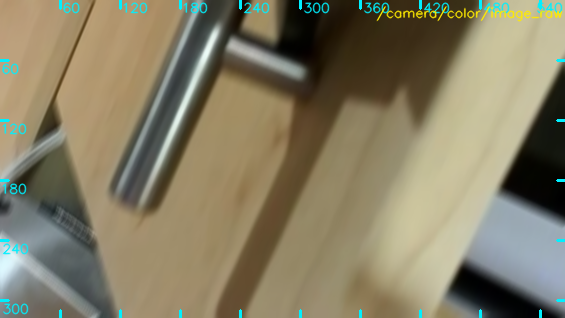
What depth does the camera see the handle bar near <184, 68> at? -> around 5.3 in
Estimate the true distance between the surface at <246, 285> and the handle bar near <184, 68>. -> around 1.9 in
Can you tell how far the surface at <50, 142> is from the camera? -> around 20.1 in
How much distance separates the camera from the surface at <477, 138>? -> around 4.5 in
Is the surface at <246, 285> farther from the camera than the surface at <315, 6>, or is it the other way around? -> the surface at <246, 285>
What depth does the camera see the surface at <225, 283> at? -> around 6.2 in
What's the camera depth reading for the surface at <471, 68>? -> around 4.4 in
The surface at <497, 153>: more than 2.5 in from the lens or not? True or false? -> true
